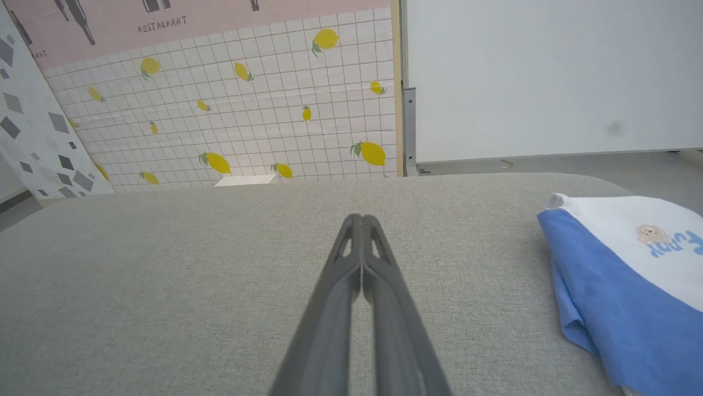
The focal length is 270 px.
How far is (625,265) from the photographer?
0.666 feet

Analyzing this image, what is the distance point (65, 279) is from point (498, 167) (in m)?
1.23

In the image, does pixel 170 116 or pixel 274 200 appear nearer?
pixel 274 200

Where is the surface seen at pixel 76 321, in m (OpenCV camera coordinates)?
(-0.260, 0.117, 0.242)

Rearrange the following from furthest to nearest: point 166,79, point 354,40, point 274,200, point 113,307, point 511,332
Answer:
1. point 166,79
2. point 354,40
3. point 274,200
4. point 113,307
5. point 511,332

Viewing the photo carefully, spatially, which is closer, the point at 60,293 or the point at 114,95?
the point at 60,293

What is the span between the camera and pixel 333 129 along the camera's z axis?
0.91 meters

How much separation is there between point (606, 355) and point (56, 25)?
1.48 metres

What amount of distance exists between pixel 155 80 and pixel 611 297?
3.945ft

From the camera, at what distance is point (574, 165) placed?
1.05 meters

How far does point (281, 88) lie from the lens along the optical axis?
0.86m

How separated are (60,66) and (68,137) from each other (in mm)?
305

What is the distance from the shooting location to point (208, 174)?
107.9 centimetres

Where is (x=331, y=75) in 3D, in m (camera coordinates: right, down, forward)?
(-0.061, -0.370, 0.822)

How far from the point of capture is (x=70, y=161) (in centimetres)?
114.9

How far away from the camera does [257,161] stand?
1.02 metres

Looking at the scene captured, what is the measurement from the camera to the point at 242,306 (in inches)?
9.31

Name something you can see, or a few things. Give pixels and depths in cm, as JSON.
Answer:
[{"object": "lemon screen", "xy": [264, 120], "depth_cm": 92.7}, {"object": "pink sign", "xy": [219, 21], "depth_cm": 78.0}]
